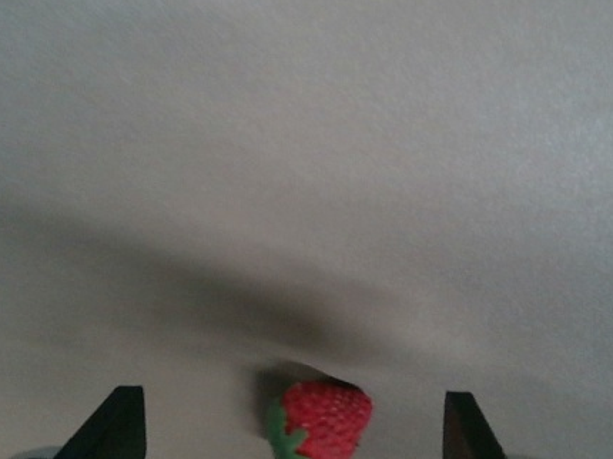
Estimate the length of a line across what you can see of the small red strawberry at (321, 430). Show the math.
Actual span ≈ 3.0 cm
Opposite edges: (268, 413), (357, 443)
Apparent span = √((357 - 268)² + (443 - 413)²) = 94 px
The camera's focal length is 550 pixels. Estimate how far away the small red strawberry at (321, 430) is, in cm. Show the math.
Distance = focal length · actual span / apparent span = 550 · 3.0 / 94 = 17.6 cm
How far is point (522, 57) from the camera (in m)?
0.170
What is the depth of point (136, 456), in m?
0.146
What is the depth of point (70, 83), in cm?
17.0
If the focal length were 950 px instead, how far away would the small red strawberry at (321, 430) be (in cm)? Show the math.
Distance = focal length · actual span / apparent span = 950 · 3.0 / 94 = 30.3 cm
